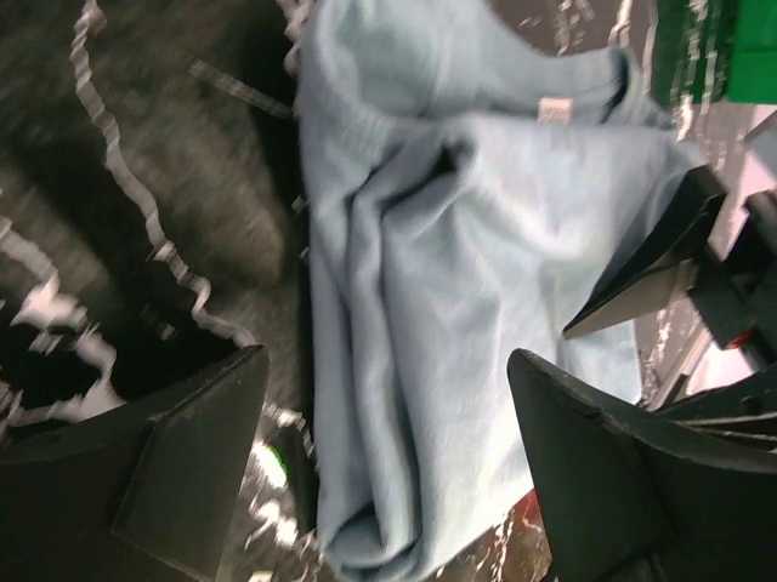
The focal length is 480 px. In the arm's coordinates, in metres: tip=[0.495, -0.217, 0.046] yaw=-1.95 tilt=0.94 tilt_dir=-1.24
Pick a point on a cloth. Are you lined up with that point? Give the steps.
Cloth: pixel (470, 221)
Going straight down, the gripper lands at: (369, 350)
Error right in the image ~ 0.035 m
Error up in the image ~ 0.039 m
Image right, in the arm's axes = (cos(yaw), sin(yaw)) = (cos(-1.95), sin(-1.95)) = (-0.370, -0.929)
Image up, in the arm's axes = (-sin(yaw), cos(yaw)) = (0.929, -0.370)
Move = error right * image right + error up * image up = 0.035 * (-0.370, -0.929) + 0.039 * (0.929, -0.370) = (0.023, -0.047) m
Target = tip + move = (0.495, -0.217) + (0.023, -0.047) = (0.518, -0.264) m
Length of the move = sqrt(0.023**2 + (-0.047)**2) = 0.052 m
Lined up (within 0.02 m)? 0.052 >= 0.02, so no
